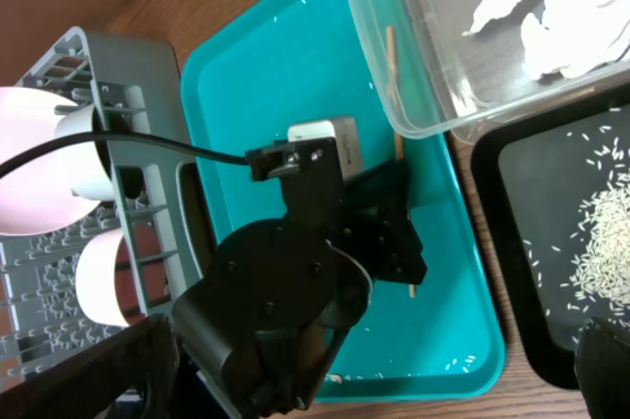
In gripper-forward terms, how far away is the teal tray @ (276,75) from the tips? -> 38.0 centimeters.
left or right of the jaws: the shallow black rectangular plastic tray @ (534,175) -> Right.
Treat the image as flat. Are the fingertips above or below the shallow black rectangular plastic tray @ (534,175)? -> Below.
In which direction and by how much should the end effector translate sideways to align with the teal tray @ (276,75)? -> Left by 10.7 centimeters.
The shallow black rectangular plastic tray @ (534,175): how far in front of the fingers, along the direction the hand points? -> 22.4 centimeters.
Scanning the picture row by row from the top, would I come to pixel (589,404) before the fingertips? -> No.
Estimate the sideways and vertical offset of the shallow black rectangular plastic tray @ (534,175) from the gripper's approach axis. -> Right by 12.1 centimeters, down by 5.6 centimeters.
